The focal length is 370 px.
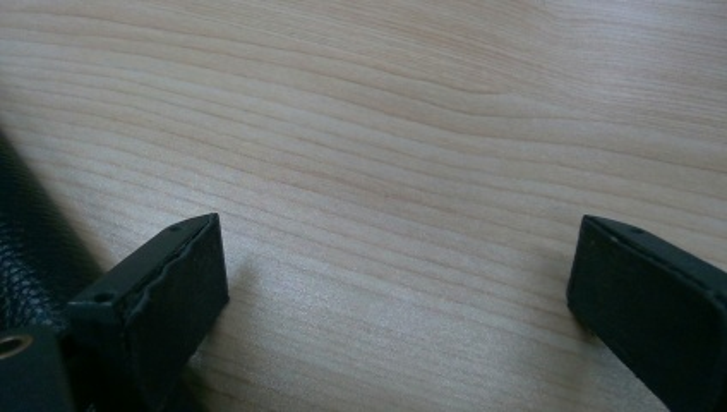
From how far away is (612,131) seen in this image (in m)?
0.121

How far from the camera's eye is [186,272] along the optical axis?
0.068 metres

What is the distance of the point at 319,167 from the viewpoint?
4.55 inches

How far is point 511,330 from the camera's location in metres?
0.093

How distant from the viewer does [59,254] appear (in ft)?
0.277

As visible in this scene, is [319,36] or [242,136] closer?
[242,136]

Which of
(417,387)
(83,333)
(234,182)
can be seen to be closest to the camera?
(83,333)

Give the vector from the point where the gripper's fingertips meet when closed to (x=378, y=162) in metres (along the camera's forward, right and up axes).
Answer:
(0.004, -0.004, 0.020)

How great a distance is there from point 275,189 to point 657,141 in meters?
0.123

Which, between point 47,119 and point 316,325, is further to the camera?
point 47,119

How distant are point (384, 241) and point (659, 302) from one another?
0.061 m

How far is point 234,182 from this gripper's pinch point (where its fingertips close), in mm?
50

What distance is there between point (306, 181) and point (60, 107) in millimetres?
92

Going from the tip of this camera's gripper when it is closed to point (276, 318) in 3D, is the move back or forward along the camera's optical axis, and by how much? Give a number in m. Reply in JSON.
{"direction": "back", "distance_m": 0.017}

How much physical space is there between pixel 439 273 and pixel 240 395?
0.188ft

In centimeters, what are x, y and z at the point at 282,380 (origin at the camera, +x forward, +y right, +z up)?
(8.8, -1.9, -4.2)

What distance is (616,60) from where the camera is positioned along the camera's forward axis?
0.136 meters

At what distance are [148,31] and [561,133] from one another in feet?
0.517

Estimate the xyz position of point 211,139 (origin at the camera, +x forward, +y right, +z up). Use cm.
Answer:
(12.1, -4.9, 2.1)

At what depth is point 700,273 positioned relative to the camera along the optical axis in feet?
0.195

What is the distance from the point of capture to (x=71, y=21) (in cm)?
14.8

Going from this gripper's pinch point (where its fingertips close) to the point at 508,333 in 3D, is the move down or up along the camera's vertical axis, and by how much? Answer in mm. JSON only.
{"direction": "down", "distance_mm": 26}

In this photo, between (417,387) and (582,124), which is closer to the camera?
(417,387)

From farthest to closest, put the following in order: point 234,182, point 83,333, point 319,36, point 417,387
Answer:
point 319,36 > point 234,182 > point 417,387 > point 83,333

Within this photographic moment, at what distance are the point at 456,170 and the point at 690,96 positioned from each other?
89mm

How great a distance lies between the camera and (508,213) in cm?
10.8

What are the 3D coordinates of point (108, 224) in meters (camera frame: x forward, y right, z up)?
(0.107, -0.074, -0.005)
